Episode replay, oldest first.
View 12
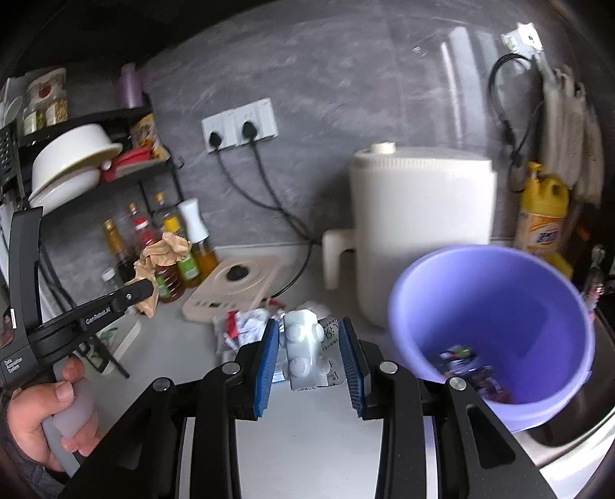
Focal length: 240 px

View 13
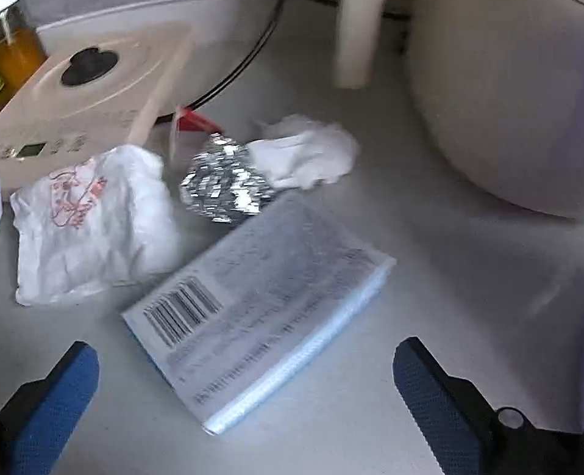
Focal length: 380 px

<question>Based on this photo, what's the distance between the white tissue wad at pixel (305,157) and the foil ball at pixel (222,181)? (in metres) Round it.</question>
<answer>0.05 m.</answer>
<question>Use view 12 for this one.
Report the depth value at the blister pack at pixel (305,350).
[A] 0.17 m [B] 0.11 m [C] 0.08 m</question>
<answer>B</answer>
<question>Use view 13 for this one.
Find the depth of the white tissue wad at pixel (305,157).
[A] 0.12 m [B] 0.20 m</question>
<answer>B</answer>
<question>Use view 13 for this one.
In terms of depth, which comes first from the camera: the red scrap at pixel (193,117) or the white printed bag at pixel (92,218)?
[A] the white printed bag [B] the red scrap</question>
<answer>A</answer>
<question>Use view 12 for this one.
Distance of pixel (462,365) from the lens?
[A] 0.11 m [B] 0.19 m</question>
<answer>B</answer>
